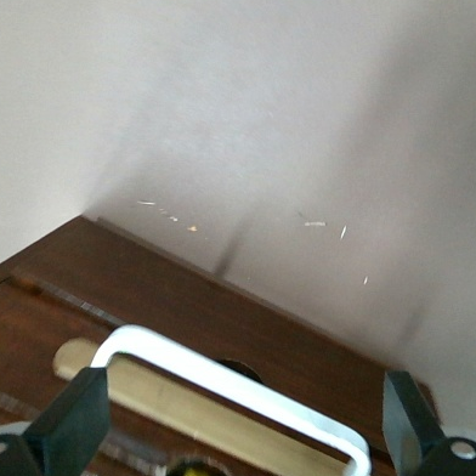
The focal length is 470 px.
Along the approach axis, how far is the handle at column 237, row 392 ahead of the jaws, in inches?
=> 3.4 inches
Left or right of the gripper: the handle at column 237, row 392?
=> Left
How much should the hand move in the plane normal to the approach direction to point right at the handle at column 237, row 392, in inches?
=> Left 0.4 inches, then down 1.9 inches
